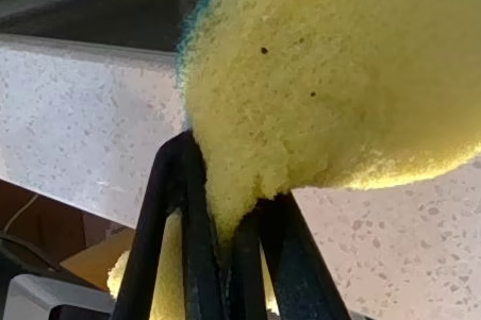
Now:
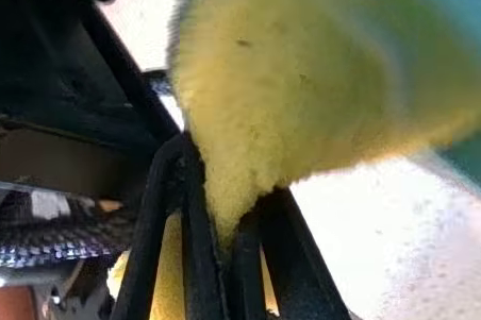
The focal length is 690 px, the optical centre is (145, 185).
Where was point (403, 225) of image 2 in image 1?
[99, 119]
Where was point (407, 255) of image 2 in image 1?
[109, 143]
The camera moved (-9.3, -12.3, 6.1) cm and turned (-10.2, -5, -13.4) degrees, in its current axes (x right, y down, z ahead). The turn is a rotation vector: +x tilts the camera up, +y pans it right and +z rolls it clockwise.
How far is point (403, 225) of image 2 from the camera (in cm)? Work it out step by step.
Match in image 1: (99, 119)
Lens distortion: small
Corrected for the turn = (99, 119) rotated by (10.2, 5, 13.4) degrees = (190, -9)
Shift in y = -9 - 225 = -234 px
Pixels from centre = -9 - 185 = -194 px
Depth = (focal length × move down - pixels from centre × move ahead) / shift = (690 × (-12.3) - (-194) × 6.1) / (-234) = (-8487 - (-1183.4)) / (-234) = -7303.6 / (-234) = 31.2 cm
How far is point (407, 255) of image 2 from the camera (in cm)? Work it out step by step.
Match in image 1: (109, 143)
Lens distortion: small
Corrected for the turn = (109, 143) rotated by (10.2, 5, 13.4) degrees = (194, 18)
Shift in y = 18 - 255 = -237 px
Pixels from centre = 18 - 185 = -167 px
Depth = (focal length × move down - pixels from centre × move ahead) / shift = (690 × (-12.3) - (-167) × 6.1) / (-237) = (-8487 - (-1018.7)) / (-237) = -7468.3 / (-237) = 31.5 cm
